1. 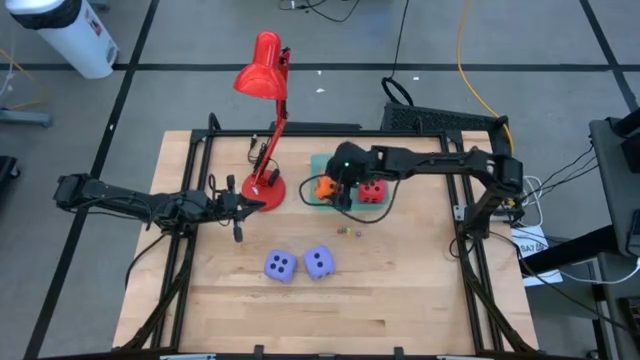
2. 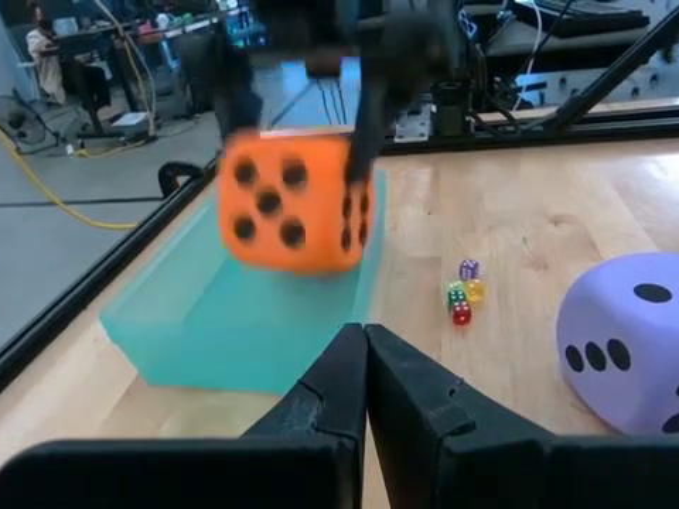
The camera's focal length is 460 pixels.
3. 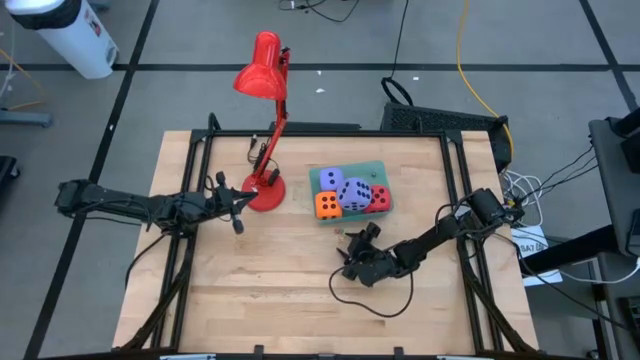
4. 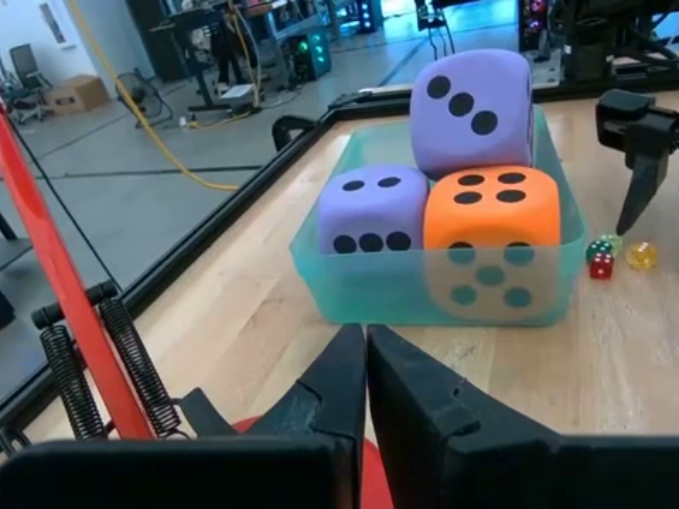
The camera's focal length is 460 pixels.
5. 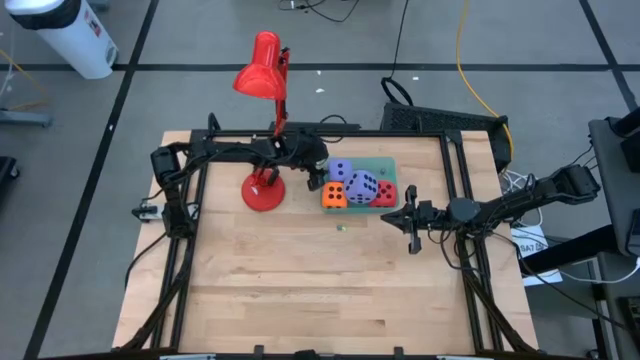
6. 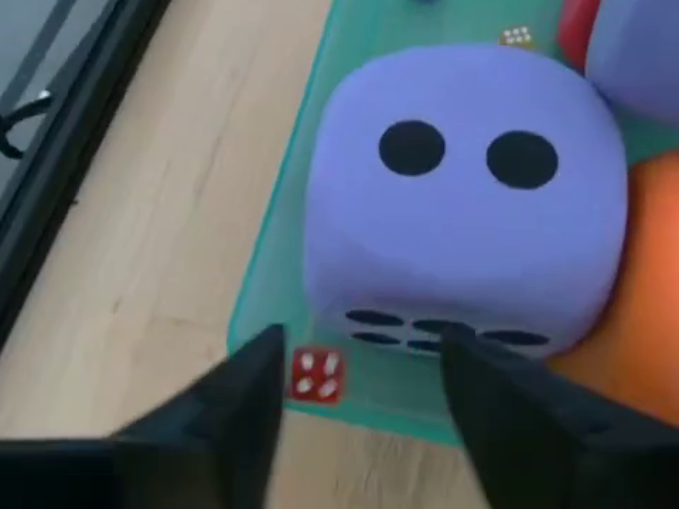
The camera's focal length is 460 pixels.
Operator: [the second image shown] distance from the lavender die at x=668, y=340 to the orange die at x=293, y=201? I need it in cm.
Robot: ~20.0 centimetres
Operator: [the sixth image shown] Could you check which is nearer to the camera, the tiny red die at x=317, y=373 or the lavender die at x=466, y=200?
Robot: The lavender die
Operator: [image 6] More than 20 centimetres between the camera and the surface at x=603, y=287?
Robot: No
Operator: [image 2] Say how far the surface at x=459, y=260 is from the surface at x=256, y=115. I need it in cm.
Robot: ~22.6 centimetres
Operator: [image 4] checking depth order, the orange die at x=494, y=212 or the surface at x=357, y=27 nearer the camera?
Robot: The orange die at x=494, y=212
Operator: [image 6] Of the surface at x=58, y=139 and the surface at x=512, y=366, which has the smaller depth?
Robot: The surface at x=512, y=366
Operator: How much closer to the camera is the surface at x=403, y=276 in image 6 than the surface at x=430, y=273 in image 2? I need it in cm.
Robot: 31.6 centimetres
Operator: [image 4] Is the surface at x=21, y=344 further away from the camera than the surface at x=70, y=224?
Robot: No
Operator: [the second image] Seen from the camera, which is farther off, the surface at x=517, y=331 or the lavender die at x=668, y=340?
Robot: The surface at x=517, y=331
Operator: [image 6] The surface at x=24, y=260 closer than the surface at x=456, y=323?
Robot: No
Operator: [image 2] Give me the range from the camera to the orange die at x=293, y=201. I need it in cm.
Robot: ~26.6 centimetres
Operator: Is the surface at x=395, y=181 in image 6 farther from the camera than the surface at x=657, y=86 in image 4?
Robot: No
